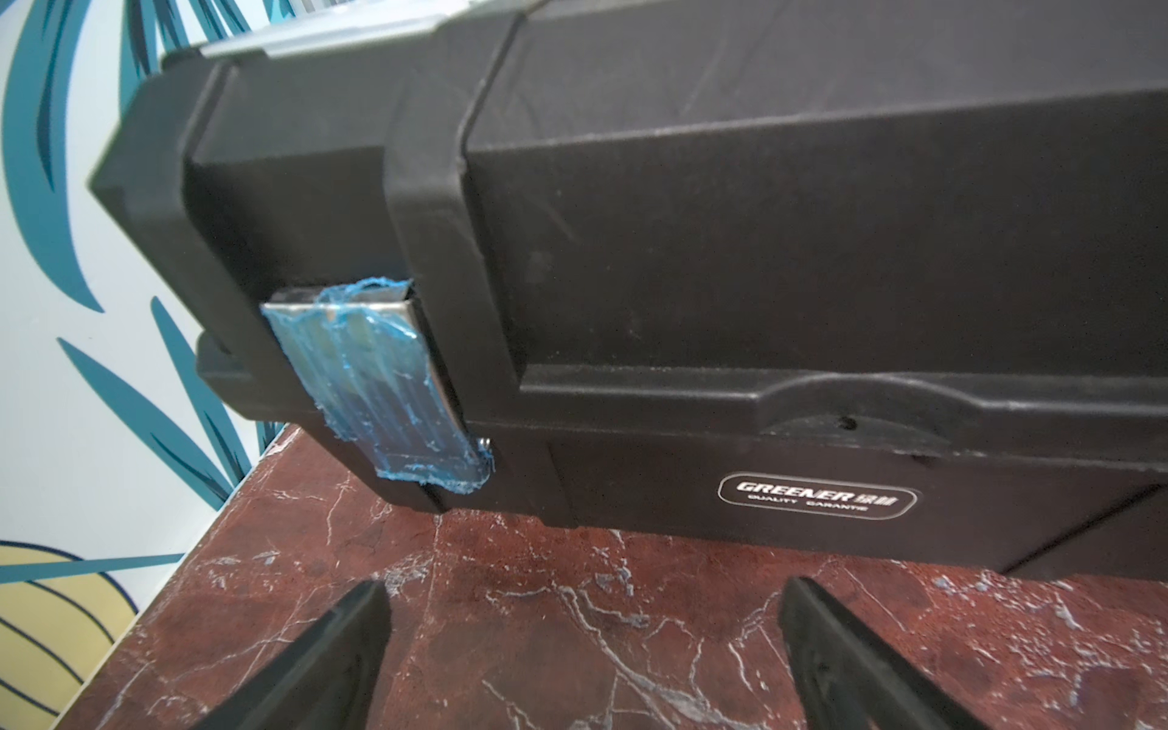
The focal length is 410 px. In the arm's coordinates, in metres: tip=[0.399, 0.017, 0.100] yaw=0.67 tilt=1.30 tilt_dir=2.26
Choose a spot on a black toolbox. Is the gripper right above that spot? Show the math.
Black toolbox: pixel (758, 253)
Going straight down, the gripper lands at: (605, 687)
Error right in the image ≈ 0.040 m
Error up in the image ≈ 0.037 m
Image right, in the arm's axes = (cos(yaw), sin(yaw)) = (cos(0.67), sin(0.67)) = (0.784, 0.621)
Image up, in the arm's axes = (-sin(yaw), cos(yaw)) = (-0.621, 0.784)
Move = error right * image right + error up * image up = 0.040 * (0.784, 0.621) + 0.037 * (-0.621, 0.784) = (0.008, 0.054) m
New position = tip + move = (0.399, 0.017) + (0.008, 0.054) = (0.407, 0.071) m
Length of the move = sqrt(0.008^2 + 0.054^2) = 0.055 m
Lined up (within 0.02 m)? 0.055 >= 0.02, so no
